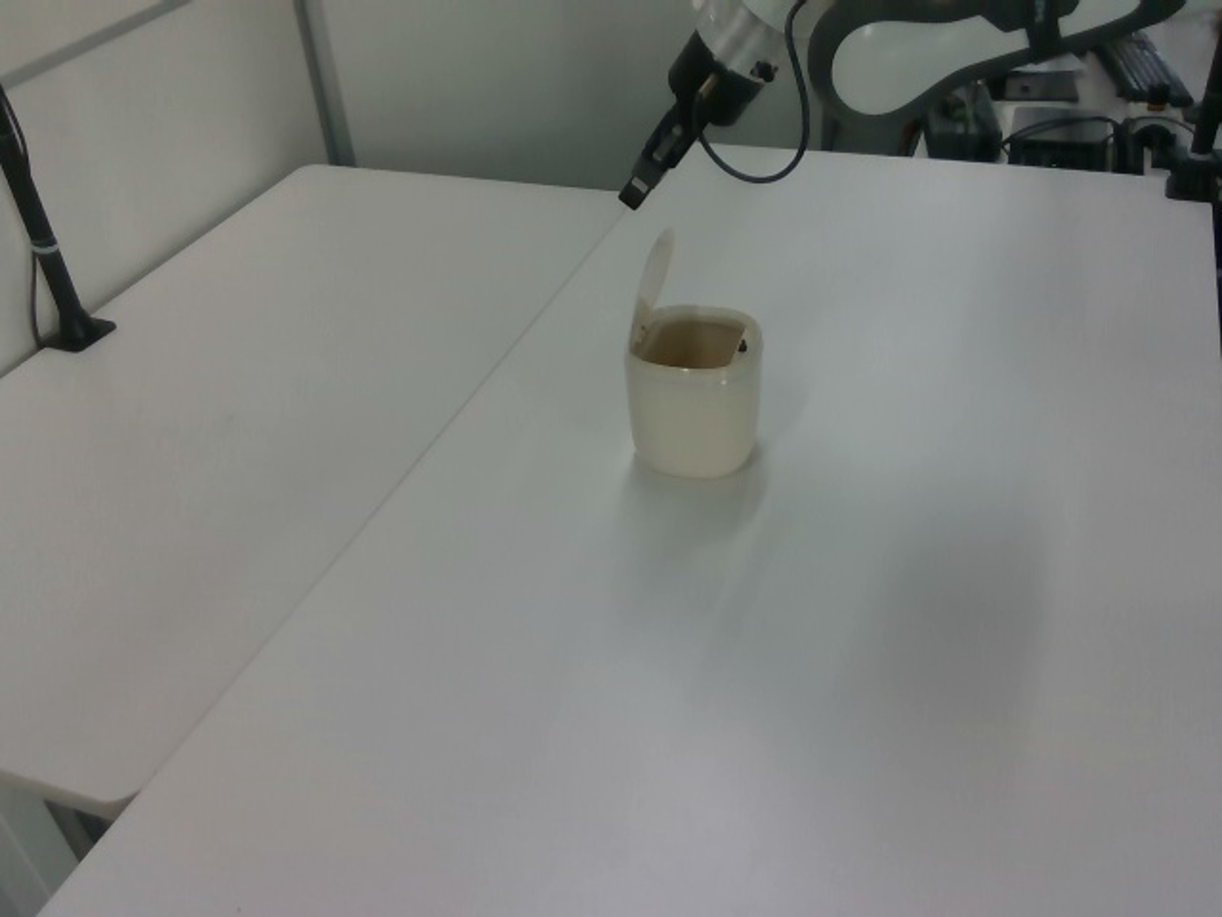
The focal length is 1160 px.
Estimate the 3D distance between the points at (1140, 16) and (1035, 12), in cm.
6.9
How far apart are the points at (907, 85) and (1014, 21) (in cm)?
8.0
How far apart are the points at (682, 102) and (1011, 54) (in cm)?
28.1
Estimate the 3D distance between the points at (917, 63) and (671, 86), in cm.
24.2
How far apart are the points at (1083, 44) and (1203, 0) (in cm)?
8.4
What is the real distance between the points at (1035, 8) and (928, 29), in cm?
7.0
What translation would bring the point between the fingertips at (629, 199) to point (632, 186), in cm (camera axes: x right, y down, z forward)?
0.3, -0.7, -2.6
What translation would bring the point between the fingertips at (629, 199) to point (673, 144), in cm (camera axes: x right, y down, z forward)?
3.7, -3.0, -8.3
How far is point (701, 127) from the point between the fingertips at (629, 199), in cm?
10.3
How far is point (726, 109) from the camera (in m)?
0.99
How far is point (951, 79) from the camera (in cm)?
82.9
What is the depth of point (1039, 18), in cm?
79.4
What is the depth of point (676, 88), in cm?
98.8
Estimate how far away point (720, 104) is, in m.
0.98
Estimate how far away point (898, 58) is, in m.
0.82
